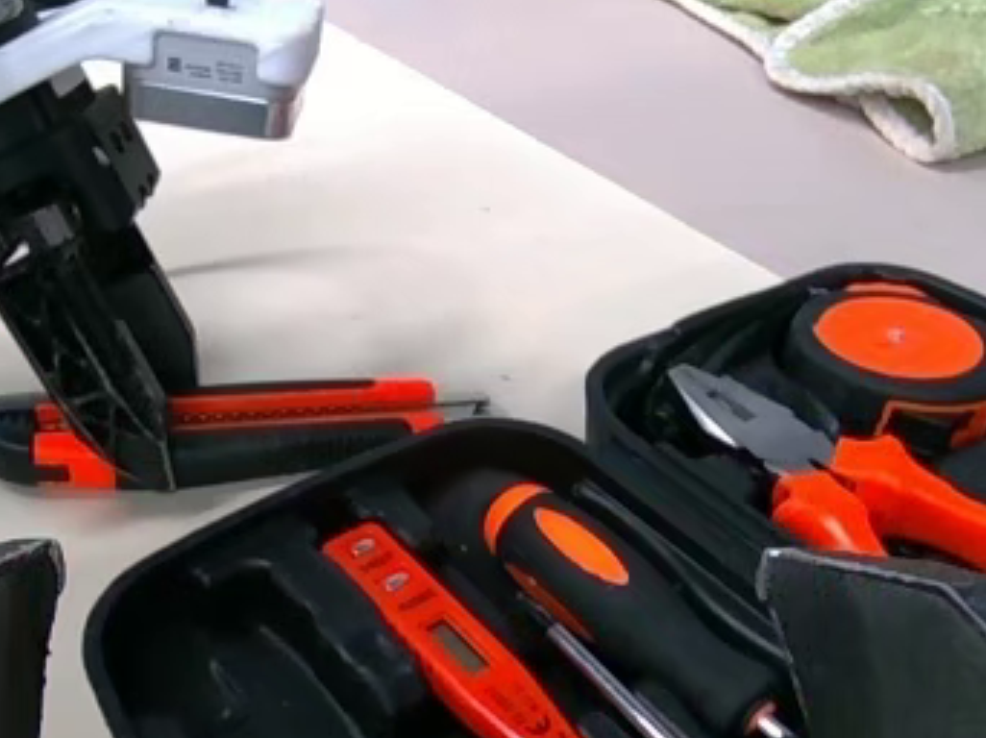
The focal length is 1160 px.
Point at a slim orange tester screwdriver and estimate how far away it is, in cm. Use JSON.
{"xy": [485, 684], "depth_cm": 24.4}
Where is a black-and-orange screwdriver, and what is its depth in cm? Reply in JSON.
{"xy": [629, 609], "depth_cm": 25.6}
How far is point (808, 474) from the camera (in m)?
0.282
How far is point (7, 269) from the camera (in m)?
0.281
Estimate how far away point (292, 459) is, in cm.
32.7
